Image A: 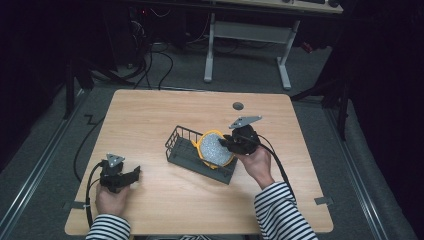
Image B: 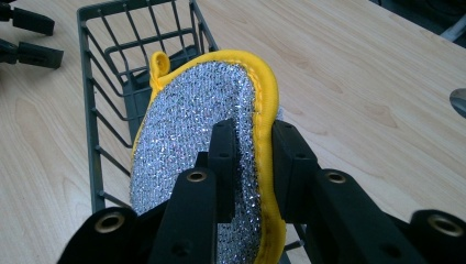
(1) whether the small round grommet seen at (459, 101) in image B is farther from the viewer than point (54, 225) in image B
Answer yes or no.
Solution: Yes.
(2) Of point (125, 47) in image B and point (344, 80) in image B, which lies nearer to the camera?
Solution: Point (125, 47) in image B.
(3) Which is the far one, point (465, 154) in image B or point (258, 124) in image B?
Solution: Point (465, 154) in image B.
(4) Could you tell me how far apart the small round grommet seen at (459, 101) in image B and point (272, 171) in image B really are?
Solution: 30.8cm.
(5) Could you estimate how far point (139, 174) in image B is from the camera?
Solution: 12.8cm.
